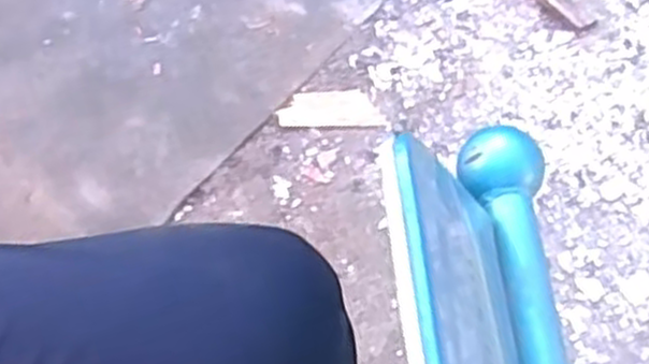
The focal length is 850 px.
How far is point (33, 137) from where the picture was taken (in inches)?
48.83

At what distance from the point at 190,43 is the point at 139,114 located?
5.70 inches

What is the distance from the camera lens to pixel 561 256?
3.721 feet

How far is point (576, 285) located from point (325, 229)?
0.34 metres

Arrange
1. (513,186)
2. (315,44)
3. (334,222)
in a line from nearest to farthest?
(513,186) → (334,222) → (315,44)

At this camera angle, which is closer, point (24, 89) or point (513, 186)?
point (513, 186)

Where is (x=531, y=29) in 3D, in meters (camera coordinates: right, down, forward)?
(0.315, -0.232, 1.291)

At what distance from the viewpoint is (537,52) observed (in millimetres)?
1272

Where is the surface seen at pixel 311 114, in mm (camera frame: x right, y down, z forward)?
(-20, -100, 1250)

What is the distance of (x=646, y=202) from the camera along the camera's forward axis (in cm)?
115.9

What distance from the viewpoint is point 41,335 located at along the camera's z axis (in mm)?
362

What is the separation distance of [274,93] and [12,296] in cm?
90.6

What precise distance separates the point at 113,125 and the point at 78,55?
141 mm

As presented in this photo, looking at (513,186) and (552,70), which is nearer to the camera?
(513,186)

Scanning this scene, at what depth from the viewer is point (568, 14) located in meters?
1.29

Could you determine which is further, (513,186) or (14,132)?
(14,132)

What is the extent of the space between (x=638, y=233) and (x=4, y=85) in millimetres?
947

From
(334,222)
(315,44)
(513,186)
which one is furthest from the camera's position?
(315,44)

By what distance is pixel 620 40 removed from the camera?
1267mm

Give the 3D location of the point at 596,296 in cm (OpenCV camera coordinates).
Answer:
(35.7, 15.1, 110.7)

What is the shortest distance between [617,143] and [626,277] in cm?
20.1

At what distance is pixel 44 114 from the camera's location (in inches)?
49.23

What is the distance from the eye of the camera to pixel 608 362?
1063 mm
